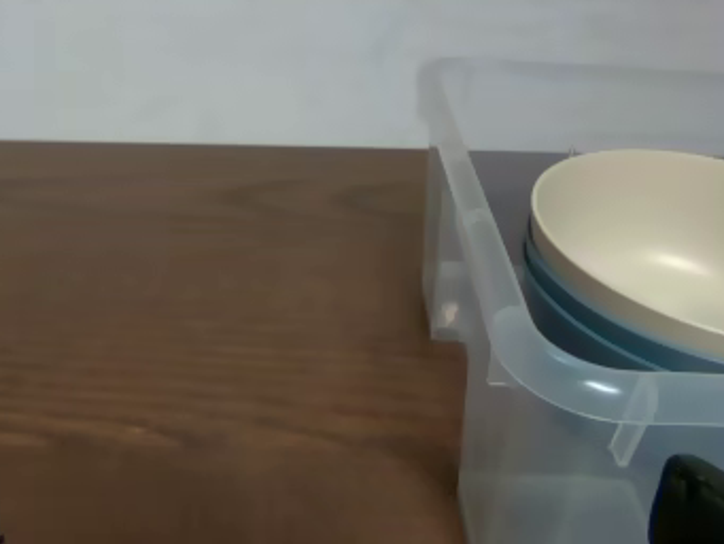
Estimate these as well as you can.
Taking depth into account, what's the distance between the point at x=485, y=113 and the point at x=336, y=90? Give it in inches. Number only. 8.9
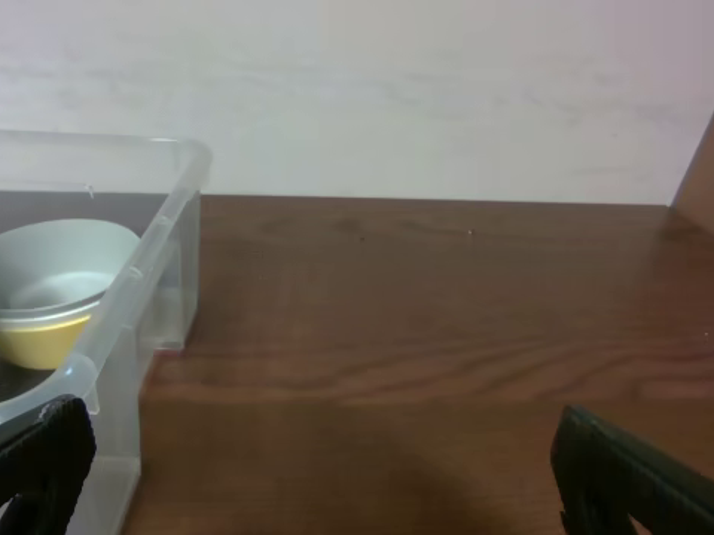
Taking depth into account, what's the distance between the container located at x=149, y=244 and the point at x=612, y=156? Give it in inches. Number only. 24.0
